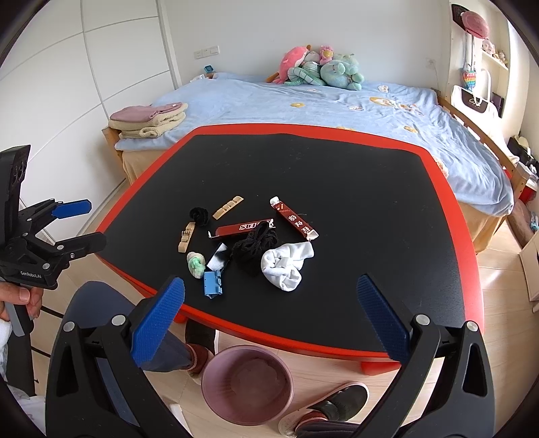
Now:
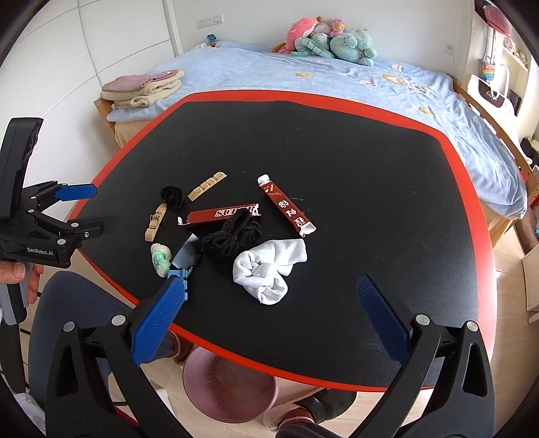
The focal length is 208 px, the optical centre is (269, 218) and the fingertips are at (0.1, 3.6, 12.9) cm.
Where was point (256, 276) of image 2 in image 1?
[278, 267]
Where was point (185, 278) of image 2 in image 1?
[219, 277]
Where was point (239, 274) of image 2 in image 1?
[266, 266]
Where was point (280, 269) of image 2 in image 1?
[294, 263]
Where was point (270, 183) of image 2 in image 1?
[280, 203]
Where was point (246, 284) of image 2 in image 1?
[271, 273]
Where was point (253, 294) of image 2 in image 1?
[274, 283]
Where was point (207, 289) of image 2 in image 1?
[235, 285]
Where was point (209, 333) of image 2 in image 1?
[238, 318]
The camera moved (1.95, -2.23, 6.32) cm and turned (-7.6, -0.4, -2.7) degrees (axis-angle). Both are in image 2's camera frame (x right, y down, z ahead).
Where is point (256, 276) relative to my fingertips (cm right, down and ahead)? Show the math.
Same point in image 1: (278, 267)
Lens distortion: small
With the camera's turn undone = (278, 267) rotated by (7.6, 0.4, 2.7) degrees = (278, 239)
Shift in y = 239 - 276 = -37 px
Pixels from centre = 239 - 218 = 21 px
Depth = (focal length · move down - pixels from centre · move ahead) / shift = (208 · (-2.23) - 21 · 6.32) / (-37) = (-463.84 - 132.72) / (-37) = -596.56 / (-37) = 16.1 cm
Right of the camera = (x - centre x) · depth / focal length = (256 - 269) · 16.1 / 208 = -1.0 cm
Down from the camera = (y - centre y) · depth / focal length = (276 - 218) · 16.1 / 208 = 4.5 cm
From the fingertips = (right, down, depth) - fingertips = (-1.0, 4.5, 16.1) - (0.1, 3.6, 12.9) = (-1.1, 0.9, 3.2) cm
Between the fingers? no
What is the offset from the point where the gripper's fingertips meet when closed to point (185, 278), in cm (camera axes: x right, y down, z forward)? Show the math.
Same point in image 1: (219, 277)
Lens distortion: too large to triangulate
Estimated depth ≈ 18.8 cm
Right of the camera ≈ -8.2 cm
Down from the camera ≈ 5.9 cm
From the fingertips = (right, down, depth) - fingertips = (-8.2, 5.9, 18.8) - (0.1, 3.6, 12.9) = (-8.3, 2.3, 5.9) cm
Between the fingers? no
